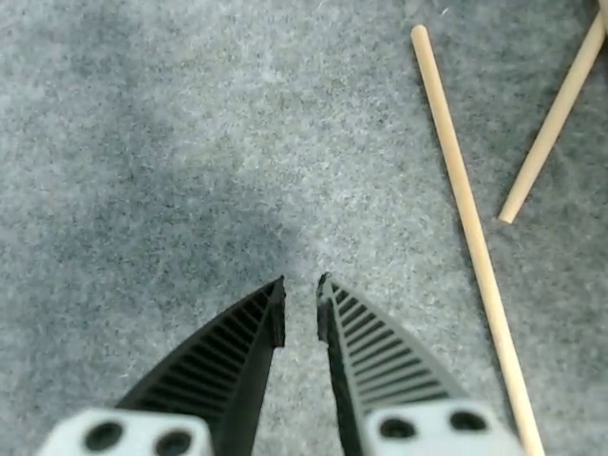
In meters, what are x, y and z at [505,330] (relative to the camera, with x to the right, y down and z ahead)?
(0.065, 0.033, 0.139)

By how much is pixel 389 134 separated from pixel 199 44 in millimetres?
80

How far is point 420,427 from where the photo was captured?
2.91 inches

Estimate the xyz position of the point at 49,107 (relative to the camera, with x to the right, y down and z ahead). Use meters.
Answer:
(-0.103, -0.049, 0.175)

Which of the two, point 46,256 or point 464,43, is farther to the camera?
point 46,256

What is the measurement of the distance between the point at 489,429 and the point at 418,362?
2.1 cm

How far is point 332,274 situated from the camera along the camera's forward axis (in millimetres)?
151

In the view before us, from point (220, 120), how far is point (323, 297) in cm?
8.2

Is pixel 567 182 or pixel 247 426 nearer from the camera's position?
pixel 247 426

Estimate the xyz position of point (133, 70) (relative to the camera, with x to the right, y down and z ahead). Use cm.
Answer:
(-6.7, -6.2, 16.9)

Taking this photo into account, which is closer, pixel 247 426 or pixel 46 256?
pixel 247 426

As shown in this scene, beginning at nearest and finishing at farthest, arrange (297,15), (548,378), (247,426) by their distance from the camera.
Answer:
(247,426), (548,378), (297,15)

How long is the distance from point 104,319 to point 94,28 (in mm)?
116

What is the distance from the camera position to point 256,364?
0.103 metres

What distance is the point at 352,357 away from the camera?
95 mm

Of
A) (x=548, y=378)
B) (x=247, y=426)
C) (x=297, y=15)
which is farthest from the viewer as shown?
(x=297, y=15)

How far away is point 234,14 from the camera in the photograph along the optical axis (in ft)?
0.536

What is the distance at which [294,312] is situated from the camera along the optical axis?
0.152 m

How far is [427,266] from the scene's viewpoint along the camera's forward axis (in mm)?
146

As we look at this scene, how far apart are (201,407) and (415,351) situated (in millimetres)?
47

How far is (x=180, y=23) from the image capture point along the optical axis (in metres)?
0.167

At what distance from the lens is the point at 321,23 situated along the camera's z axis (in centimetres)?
15.7

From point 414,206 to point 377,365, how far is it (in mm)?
70
